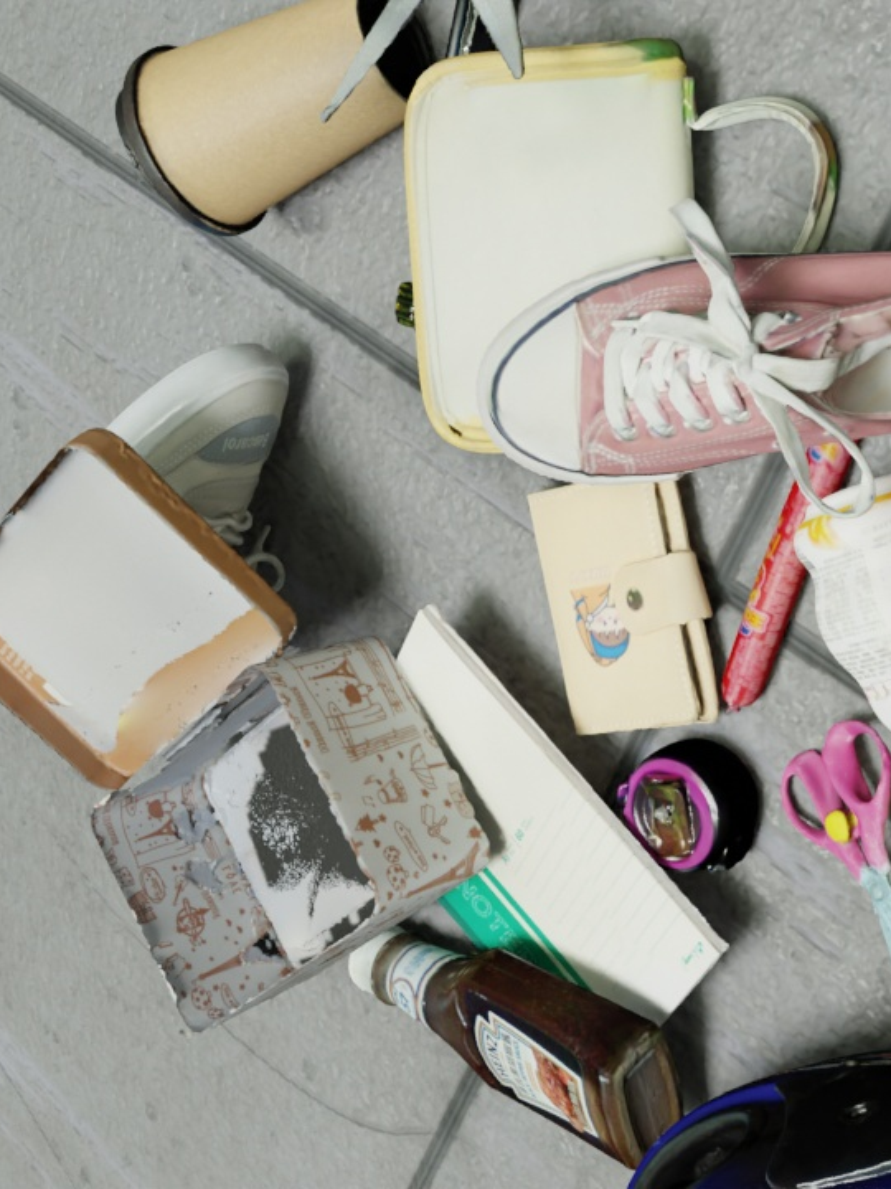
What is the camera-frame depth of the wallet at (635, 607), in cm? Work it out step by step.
Edges: (605, 485), (654, 729)
True span across the line of sight: about 11.1 cm
Span in the image = sqrt((654 - 605)^2 + (729 - 485)^2) = 249 px
Focal length: about 1510 px
Depth = focal length * true span / span in the image = 1510 * 11.1 / 249 = 67.3 cm
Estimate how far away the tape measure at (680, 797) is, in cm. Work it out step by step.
Edges: (617, 803), (761, 803)
True span across the line of sight: about 6.3 cm
Span in the image = 761 - 617 = 144 px
Depth = focal length * true span / span in the image = 1510 * 6.3 / 144 = 66.1 cm
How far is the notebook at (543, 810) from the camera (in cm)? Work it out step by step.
Edges: (399, 647), (695, 989)
True span across the line of sight: about 21.5 cm
Span in the image = sqrt((695 - 399)^2 + (989 - 647)^2) = 452 px
Depth = focal length * true span / span in the image = 1510 * 21.5 / 452 = 71.8 cm
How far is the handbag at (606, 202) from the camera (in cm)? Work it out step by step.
Edges: (404, 207), (836, 207)
True span across the line of sight: about 18.2 cm
Span in the image = 836 - 404 = 432 px
Depth = focal length * true span / span in the image = 1510 * 18.2 / 432 = 63.6 cm
